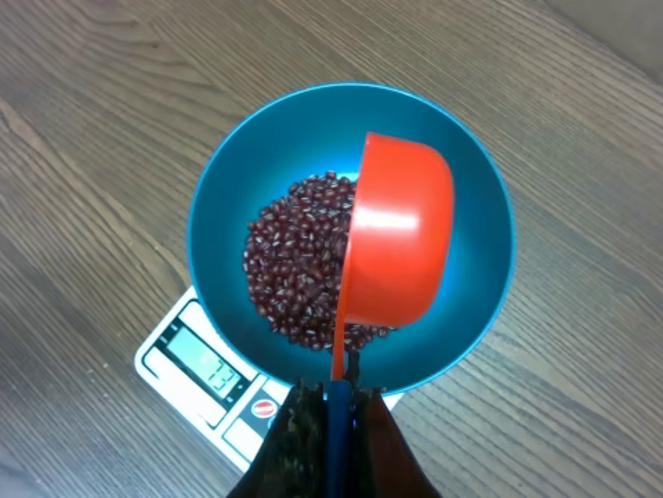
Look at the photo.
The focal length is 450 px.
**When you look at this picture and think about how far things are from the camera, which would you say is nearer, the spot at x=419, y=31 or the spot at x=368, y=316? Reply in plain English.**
The spot at x=368, y=316 is nearer.

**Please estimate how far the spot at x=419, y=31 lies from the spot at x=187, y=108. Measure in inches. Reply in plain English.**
It comes to 8.0 inches.

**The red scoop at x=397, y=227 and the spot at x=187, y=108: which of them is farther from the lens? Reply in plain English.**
The spot at x=187, y=108 is the farther one.

